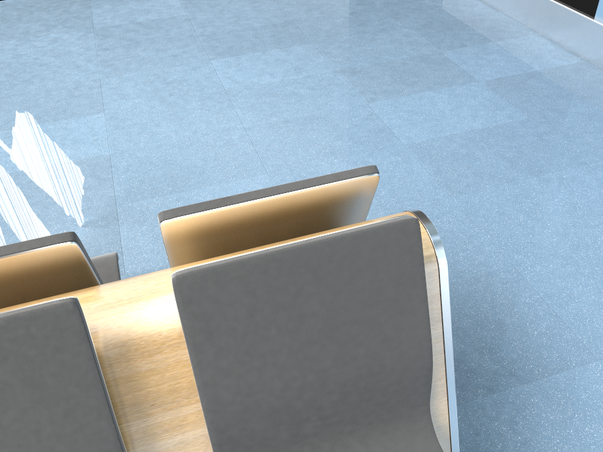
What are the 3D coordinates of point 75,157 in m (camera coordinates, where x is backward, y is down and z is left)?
(-3.08, -0.36, 1.20)

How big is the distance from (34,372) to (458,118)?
2.72 m

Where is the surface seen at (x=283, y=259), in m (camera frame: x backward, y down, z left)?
(-1.09, 0.06, 0.03)

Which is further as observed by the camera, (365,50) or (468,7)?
(468,7)

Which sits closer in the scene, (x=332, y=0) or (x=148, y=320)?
(x=148, y=320)

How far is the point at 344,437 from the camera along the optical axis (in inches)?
50.4

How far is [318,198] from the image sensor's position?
129 cm

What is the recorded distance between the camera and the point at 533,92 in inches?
135

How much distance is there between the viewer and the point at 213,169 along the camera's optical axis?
2933mm

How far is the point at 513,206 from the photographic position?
2601 mm

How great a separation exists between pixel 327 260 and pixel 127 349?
1.39 ft

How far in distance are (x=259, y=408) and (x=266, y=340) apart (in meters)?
0.15

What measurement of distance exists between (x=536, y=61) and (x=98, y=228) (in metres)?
2.88

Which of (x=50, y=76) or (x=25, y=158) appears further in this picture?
(x=50, y=76)

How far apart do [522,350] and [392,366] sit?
3.15ft

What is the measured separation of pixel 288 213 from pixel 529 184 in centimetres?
179

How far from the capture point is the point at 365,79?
3655 mm

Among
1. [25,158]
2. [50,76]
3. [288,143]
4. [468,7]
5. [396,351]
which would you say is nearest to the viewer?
[396,351]

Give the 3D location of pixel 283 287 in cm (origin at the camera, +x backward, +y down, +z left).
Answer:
(-110, 12, 3)

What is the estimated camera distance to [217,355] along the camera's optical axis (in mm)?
1102

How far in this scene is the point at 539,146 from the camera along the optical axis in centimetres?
297

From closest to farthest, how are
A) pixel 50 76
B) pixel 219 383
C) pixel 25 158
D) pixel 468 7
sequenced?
pixel 219 383 < pixel 25 158 < pixel 50 76 < pixel 468 7

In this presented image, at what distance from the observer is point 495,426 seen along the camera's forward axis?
1.77 metres
